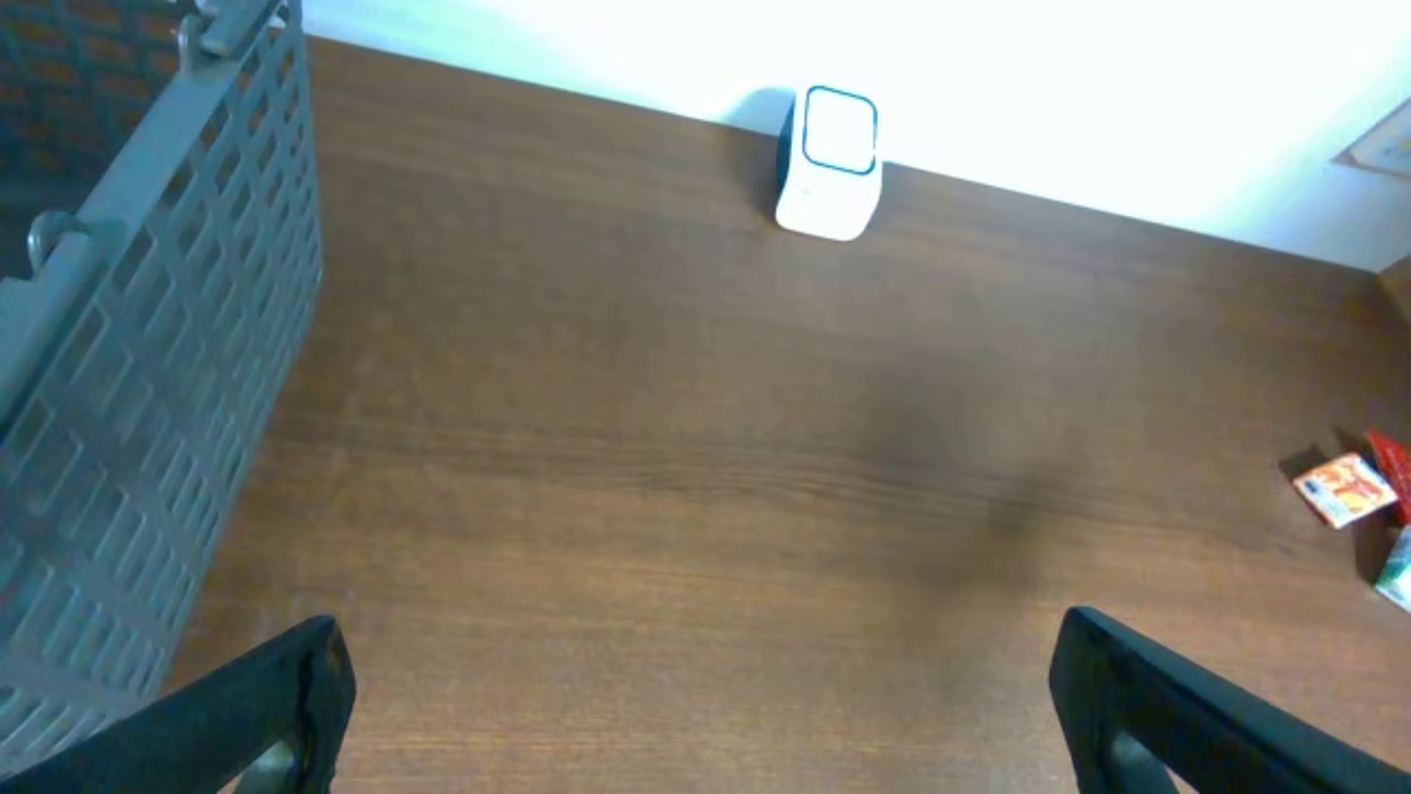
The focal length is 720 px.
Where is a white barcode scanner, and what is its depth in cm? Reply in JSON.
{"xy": [830, 162], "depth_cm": 65.3}
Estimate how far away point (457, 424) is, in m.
0.502
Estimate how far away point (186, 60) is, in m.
0.253
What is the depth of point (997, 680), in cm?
50.9
